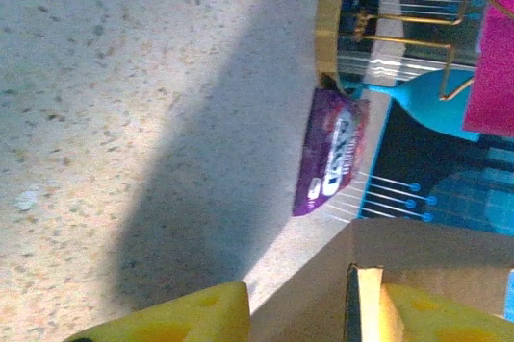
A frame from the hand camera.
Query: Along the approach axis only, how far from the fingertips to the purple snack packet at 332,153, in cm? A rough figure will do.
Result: 30 cm
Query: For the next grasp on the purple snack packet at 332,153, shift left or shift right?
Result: right
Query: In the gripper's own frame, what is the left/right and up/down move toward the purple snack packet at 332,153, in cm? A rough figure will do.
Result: 2 cm to the right, 10 cm down
